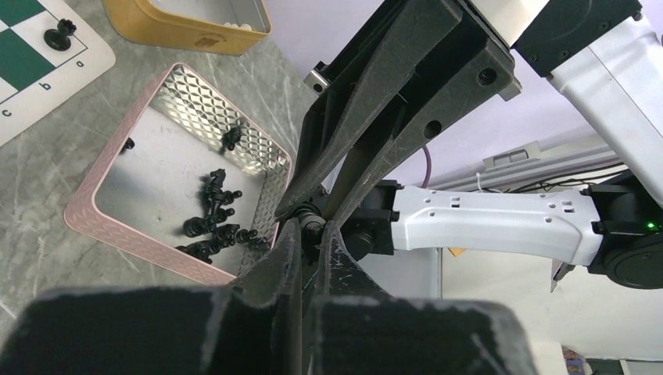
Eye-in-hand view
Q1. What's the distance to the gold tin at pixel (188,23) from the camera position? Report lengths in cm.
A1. 34.4 centimetres

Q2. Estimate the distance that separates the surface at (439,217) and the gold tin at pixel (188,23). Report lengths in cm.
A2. 33.0 centimetres

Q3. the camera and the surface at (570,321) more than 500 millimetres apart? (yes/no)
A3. yes

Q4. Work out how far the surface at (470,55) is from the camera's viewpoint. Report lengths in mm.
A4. 150 millimetres

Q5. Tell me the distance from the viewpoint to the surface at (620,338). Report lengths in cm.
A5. 121.1 centimetres

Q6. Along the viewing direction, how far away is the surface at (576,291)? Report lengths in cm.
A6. 106.1 centimetres

